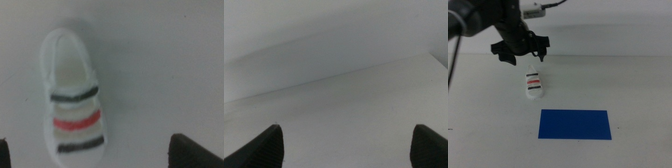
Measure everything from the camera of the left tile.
> What depth does the camera see the shoe at pixel (x=72, y=123) at?
roughly 9.4 inches
> In which direction and by how much should the end effector translate sideways to align with the shoe at pixel (x=72, y=123)?
left: 0.5 inches
